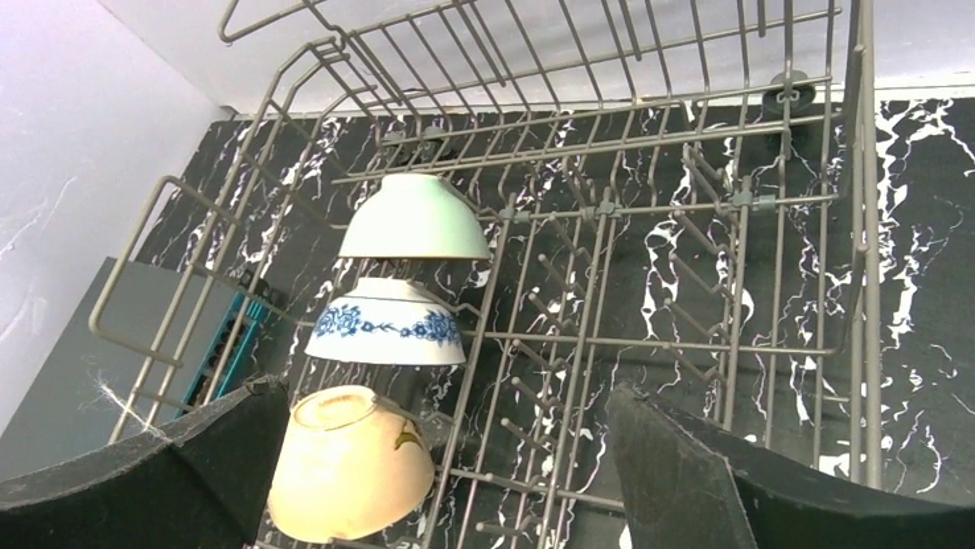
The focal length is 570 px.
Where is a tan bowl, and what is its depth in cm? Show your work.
Location: (354, 475)
Edge pixels: (337, 538), (375, 398)
Size in the image = sqrt((375 - 337)^2 + (538 - 398)^2) = 145 px
Real size: about 8.8 cm
Distance = focal length * real size / size in the image = 570 * 8.8 / 145 = 34.6 cm
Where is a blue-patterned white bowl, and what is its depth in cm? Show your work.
Location: (381, 324)
Edge pixels: (317, 321), (453, 321)
Size in the image = 453 - 317 = 136 px
Real size: about 9.4 cm
Distance = focal length * real size / size in the image = 570 * 9.4 / 136 = 39.4 cm
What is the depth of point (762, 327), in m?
0.398
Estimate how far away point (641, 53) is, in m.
0.464
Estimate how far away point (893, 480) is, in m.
0.331
